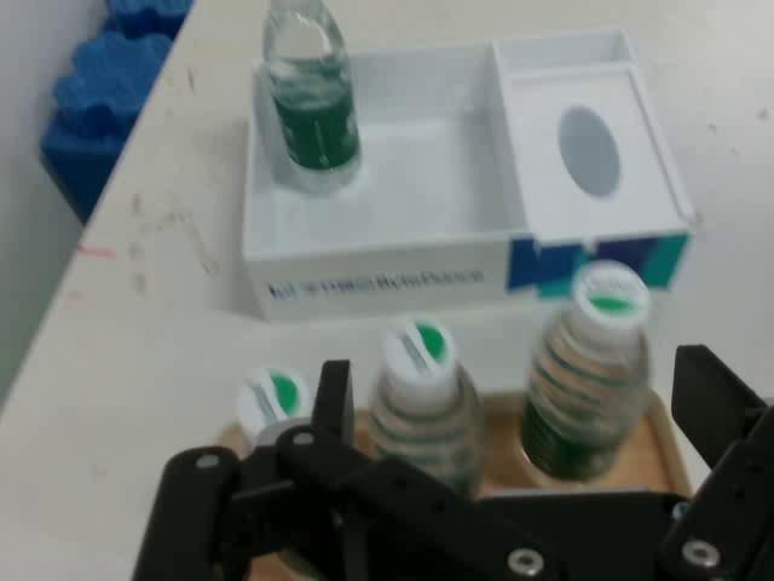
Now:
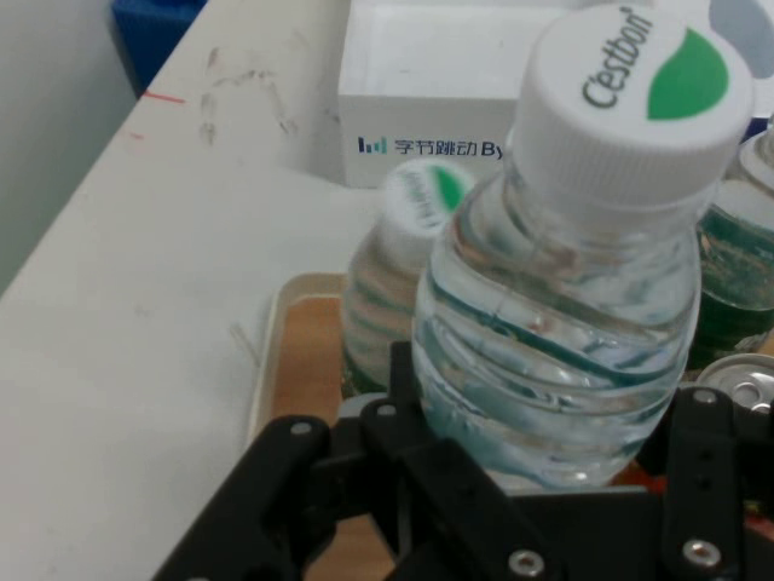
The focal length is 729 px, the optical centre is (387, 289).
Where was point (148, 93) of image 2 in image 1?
[81, 249]
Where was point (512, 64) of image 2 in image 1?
[405, 182]
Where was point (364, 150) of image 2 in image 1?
[277, 296]
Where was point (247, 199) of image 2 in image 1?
[179, 344]
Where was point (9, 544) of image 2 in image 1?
out of view
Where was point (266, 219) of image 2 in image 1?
[198, 362]
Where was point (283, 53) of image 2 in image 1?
[200, 193]
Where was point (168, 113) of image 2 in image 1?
[101, 266]
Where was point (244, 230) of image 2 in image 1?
[179, 375]
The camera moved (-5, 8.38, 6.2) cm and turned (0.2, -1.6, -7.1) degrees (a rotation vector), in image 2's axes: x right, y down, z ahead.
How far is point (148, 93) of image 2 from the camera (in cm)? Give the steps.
Same point in image 1: (81, 249)
Lens distortion: small
With the camera's turn undone = (81, 249) rotated by (-0.2, 1.6, 7.1) degrees = (112, 216)
Shift in y = 216 - 93 = 123 px
Pixels from centre = 216 - 289 = -73 px
Depth = (focal length * move down - pixels from centre * move ahead) / shift = (729 * 8.38 - (-73) * 6.2) / 123 = (6109.02 - (-452.6)) / 123 = 6561.62 / 123 = 53.3 cm
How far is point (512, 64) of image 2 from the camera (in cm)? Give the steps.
Same point in image 1: (405, 182)
Lens distortion: small
With the camera's turn undone = (405, 182) rotated by (-0.2, 1.6, 7.1) degrees = (438, 189)
Shift in y = 189 - 64 = 125 px
Pixels from centre = 189 - 289 = -100 px
Depth = (focal length * move down - pixels from centre * move ahead) / shift = (729 * 8.38 - (-100) * 6.2) / 125 = (6109.02 - (-620)) / 125 = 6729.02 / 125 = 53.8 cm
